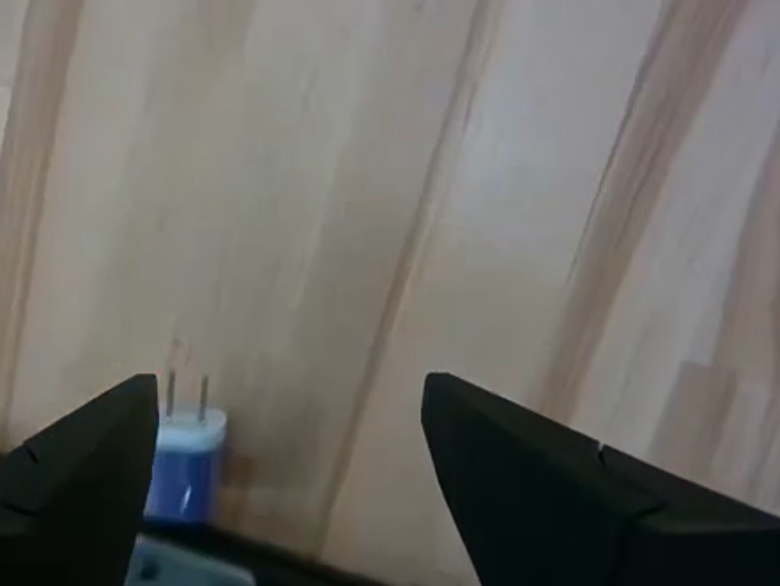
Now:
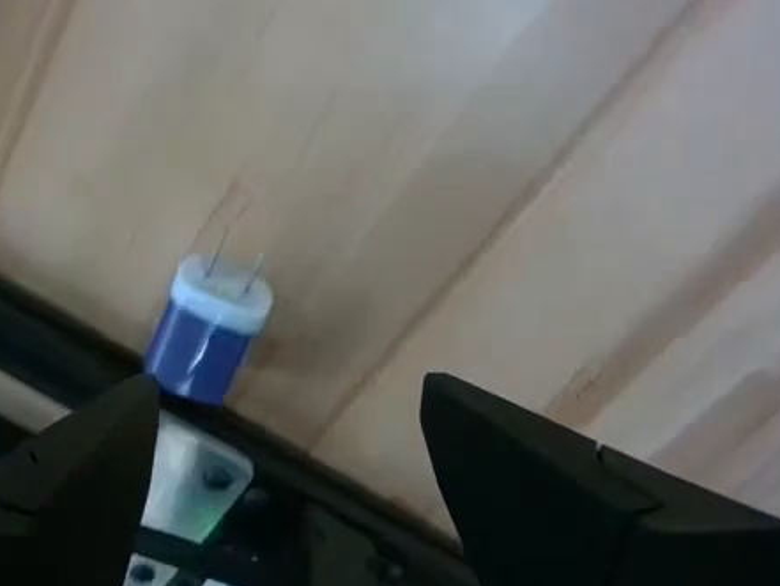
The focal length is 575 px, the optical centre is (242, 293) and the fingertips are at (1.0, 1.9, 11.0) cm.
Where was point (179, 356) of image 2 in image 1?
[161, 487]
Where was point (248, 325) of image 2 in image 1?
[207, 442]
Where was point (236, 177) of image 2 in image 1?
[175, 336]
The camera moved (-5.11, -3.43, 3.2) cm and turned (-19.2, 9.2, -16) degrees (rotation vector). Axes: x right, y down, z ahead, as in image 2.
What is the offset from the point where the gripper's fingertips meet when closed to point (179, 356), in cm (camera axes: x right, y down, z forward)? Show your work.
Match in image 1: (161, 487)
Lens distortion: small
Corrected for the turn = (161, 487) rotated by (19.2, -9.2, 16) degrees = (46, 251)
Parallax in x = 46 - 179 = -133 px
Pixels from centre = 46 - 242 = -196 px
Depth = (focal length · move right - pixels from centre · move ahead) / parallax = (575 · (-5.11) - (-196) · 3.2) / (-133) = (-2938.25 - (-627.2)) / (-133) = -2311.05 / (-133) = 17.4 cm
Right of the camera = (x - centre x) · depth / focal length = (179 - 242) · 17.4 / 575 = -1.9 cm
Down from the camera = (y - centre y) · depth / focal length = (356 - 293) · 17.4 / 575 = 1.9 cm
From the fingertips = (right, down, depth) - fingertips = (-1.9, 1.9, 17.4) - (1.0, 1.9, 11.0) = (-2.9, 0.0, 6.4) cm
Would the fingertips close on that exact spot? no
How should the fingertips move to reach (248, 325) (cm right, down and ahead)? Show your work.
Match in image 1: (207, 442)
Lens distortion: small
Corrected for the turn = (207, 442) rotated by (19.2, -9.2, 16) degrees = (102, 221)
Parallax in x = 102 - 248 = -146 px
Pixels from centre = 102 - 242 = -140 px
Depth = (focal length · move right - pixels from centre · move ahead) / parallax = (575 · (-5.11) - (-140) · 3.2) / (-146) = (-2938.25 - (-448)) / (-146) = -2490.25 / (-146) = 17.1 cm
Right of the camera = (x - centre x) · depth / focal length = (248 - 242) · 17.1 / 575 = 0.2 cm
Down from the camera = (y - centre y) · depth / focal length = (325 - 293) · 17.1 / 575 = 1.0 cm
From the fingertips = (right, down, depth) - fingertips = (0.2, 1.0, 17.1) - (1.0, 1.9, 11.0) = (-0.8, -0.9, 6.1) cm
Would the fingertips close on that exact spot? no
